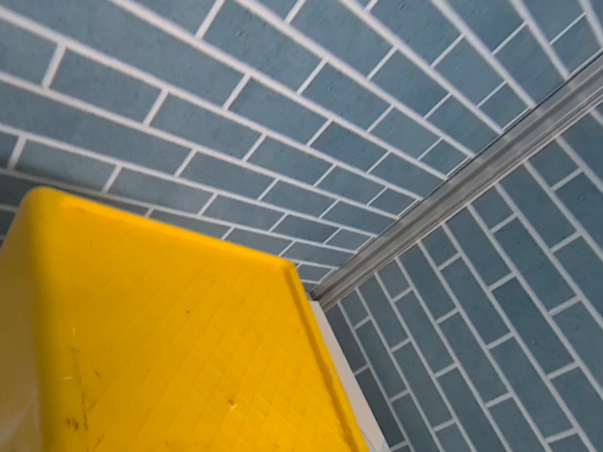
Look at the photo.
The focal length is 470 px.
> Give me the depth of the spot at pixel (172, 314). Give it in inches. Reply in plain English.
The camera sees the spot at pixel (172, 314) at a depth of 8.6 inches.
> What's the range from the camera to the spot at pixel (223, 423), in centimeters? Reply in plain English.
The z-distance from the camera to the spot at pixel (223, 423) is 20.2 centimeters.
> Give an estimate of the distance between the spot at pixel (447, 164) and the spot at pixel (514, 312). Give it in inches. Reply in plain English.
The spot at pixel (447, 164) and the spot at pixel (514, 312) sit about 8.2 inches from each other.
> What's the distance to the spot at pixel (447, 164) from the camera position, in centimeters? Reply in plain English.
The z-distance from the camera to the spot at pixel (447, 164) is 72.3 centimeters.
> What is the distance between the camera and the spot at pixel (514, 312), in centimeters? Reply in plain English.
Along the camera's viewing axis, the spot at pixel (514, 312) is 70.1 centimeters out.
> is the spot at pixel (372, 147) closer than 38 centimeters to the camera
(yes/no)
no
